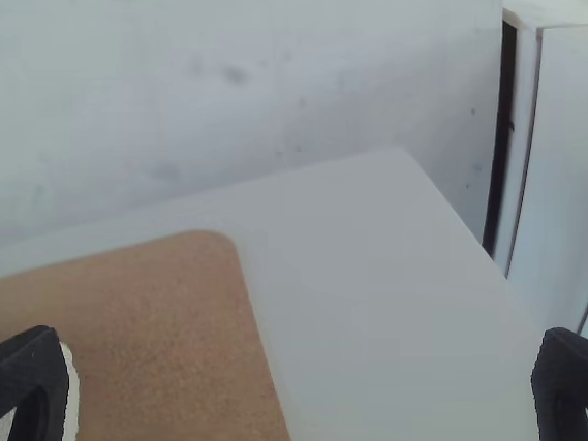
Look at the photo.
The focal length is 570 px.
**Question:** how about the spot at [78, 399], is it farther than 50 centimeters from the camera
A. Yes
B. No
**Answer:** B

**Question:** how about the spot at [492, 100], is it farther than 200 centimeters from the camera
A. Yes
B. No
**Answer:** B

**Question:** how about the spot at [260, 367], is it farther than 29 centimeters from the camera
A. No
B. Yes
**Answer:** B

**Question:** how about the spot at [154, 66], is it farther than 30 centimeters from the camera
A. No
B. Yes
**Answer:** B

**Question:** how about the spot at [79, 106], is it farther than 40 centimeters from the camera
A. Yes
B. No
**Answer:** A

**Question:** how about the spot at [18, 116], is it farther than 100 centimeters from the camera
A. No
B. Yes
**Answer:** A

